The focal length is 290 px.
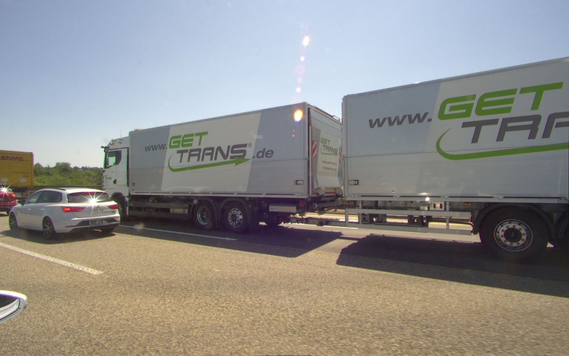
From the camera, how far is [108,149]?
13.0 m

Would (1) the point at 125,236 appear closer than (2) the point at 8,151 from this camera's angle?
Yes

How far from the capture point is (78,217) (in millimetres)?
8103

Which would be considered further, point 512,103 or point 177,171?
point 177,171

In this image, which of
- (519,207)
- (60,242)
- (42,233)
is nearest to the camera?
(519,207)

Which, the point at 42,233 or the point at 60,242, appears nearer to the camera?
the point at 60,242

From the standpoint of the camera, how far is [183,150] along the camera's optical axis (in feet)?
33.9

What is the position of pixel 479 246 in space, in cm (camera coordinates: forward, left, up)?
(716, -479, -150)

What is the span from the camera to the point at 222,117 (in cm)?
934

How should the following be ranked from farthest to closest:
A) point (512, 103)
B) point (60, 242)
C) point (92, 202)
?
point (92, 202)
point (60, 242)
point (512, 103)

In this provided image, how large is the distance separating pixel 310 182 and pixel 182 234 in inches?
172

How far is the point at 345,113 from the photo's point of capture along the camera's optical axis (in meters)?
6.89

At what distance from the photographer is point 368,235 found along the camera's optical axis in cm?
891

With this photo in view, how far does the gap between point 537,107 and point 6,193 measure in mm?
20892

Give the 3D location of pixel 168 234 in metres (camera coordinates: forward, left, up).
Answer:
(8.99, 3.60, -1.53)

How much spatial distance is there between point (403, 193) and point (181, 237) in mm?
6211

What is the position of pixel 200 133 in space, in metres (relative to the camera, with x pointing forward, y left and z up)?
(9.91, 2.88, 1.61)

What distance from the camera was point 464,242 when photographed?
25.1 feet

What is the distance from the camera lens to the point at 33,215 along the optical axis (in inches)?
347

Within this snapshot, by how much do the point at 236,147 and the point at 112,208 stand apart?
4.17 m

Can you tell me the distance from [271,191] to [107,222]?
4.94m

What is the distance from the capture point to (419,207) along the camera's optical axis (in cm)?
687

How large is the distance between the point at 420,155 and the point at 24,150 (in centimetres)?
2879
